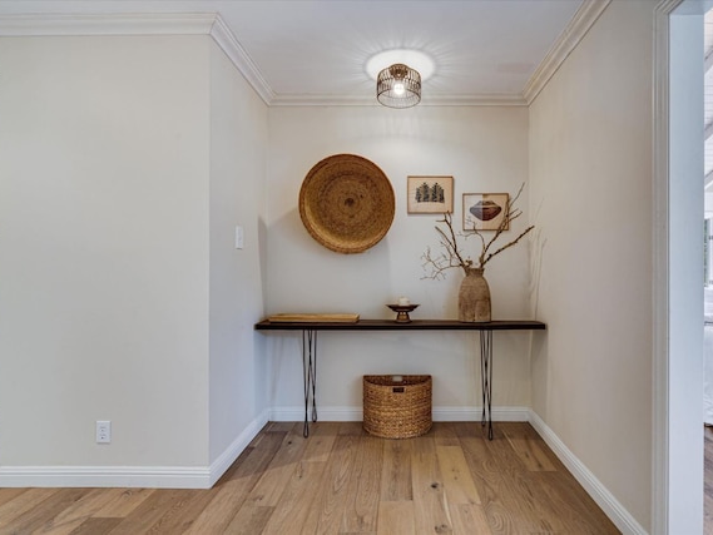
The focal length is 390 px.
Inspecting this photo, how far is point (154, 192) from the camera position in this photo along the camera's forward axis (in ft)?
6.68

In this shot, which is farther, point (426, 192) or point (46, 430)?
point (426, 192)

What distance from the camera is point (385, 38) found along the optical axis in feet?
7.24

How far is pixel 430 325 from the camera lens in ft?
8.46

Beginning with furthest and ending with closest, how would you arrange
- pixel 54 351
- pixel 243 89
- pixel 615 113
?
1. pixel 243 89
2. pixel 54 351
3. pixel 615 113

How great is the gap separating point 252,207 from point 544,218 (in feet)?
6.50

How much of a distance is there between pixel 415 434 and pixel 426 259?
4.04 ft

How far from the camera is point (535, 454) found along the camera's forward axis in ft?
7.74

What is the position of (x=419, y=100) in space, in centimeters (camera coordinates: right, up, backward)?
(43, 113, -265)

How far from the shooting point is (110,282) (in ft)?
6.68

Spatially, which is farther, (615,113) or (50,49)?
(50,49)

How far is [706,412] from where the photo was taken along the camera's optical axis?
8.98ft

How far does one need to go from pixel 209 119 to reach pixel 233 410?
5.44 ft

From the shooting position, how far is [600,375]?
184 centimetres

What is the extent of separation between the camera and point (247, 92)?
8.44 ft

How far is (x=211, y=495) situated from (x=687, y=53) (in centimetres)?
275

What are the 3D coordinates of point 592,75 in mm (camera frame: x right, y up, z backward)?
(1178, 958, -1937)

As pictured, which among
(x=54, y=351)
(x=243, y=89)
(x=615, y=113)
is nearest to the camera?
(x=615, y=113)

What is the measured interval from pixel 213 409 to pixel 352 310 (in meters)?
1.21

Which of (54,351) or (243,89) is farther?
(243,89)

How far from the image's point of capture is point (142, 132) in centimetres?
204

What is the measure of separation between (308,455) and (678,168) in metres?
2.32

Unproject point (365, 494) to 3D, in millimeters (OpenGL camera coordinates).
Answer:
(44, -1135, -1957)
